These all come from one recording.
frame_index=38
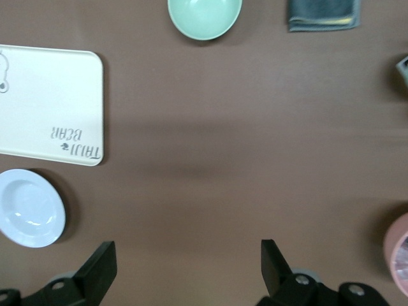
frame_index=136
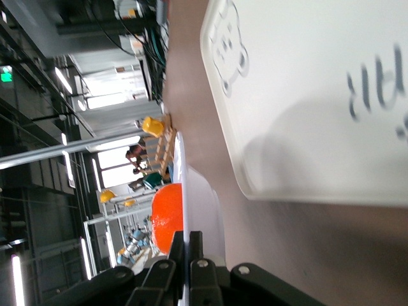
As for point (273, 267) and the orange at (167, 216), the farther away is point (273, 267).
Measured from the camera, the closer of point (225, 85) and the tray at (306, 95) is the tray at (306, 95).
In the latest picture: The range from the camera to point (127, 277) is 11 centimetres.
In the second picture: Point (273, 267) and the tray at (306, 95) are 27 centimetres apart.
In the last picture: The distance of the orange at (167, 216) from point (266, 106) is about 16 centimetres.
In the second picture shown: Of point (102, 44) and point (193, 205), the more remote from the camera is point (102, 44).
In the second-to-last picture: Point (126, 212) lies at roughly 62 centimetres from the camera.
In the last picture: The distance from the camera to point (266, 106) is 27 centimetres.
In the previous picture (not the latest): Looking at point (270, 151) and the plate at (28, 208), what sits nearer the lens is point (270, 151).
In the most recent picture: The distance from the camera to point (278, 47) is 23 centimetres.
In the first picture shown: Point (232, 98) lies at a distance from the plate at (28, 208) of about 61 centimetres.
